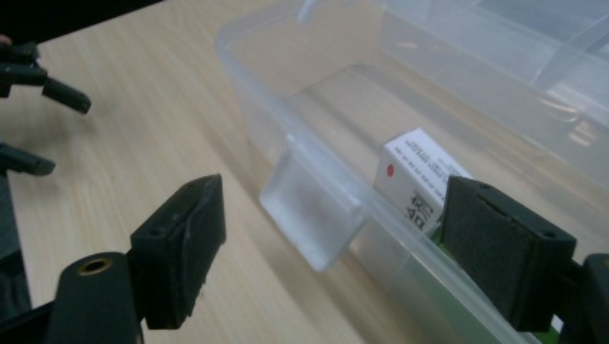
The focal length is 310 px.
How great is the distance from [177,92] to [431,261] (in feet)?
1.07

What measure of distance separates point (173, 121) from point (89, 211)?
0.388ft

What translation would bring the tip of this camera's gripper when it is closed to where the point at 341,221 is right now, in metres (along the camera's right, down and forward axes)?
(0.012, 0.021, 0.060)

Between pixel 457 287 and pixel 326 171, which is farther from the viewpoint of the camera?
pixel 326 171

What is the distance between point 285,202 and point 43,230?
0.23m

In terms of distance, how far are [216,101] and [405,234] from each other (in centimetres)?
27.1

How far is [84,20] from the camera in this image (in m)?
0.50

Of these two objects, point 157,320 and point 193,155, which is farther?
point 193,155

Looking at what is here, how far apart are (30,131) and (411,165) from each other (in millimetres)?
396

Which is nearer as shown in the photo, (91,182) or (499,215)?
(499,215)

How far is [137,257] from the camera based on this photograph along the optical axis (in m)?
0.07

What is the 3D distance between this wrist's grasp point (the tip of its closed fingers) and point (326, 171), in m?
0.06

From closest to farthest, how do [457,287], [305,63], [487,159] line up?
[457,287] → [487,159] → [305,63]

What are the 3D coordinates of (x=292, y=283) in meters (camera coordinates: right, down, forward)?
(-0.009, 0.083, 0.233)

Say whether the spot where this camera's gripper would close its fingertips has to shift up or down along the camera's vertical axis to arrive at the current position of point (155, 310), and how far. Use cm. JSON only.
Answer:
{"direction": "down", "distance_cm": 2.4}

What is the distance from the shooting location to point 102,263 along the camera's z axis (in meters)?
0.06

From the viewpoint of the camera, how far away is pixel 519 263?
6.9 cm

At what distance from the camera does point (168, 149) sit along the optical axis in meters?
0.31

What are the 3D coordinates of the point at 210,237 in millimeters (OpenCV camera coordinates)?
(-26, 18, 87)

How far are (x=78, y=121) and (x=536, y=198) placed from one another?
18.10 inches

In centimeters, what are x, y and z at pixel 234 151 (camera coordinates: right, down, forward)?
(-6.8, -2.0, 30.7)

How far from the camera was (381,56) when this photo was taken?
1.236 ft

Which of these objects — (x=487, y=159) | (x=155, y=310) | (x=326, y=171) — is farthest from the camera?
(x=487, y=159)

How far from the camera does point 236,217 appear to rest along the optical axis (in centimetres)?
26.7

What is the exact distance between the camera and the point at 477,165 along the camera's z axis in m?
0.28

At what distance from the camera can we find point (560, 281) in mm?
66

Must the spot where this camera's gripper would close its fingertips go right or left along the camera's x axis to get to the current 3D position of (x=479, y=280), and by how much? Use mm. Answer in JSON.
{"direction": "right", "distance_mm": 38}
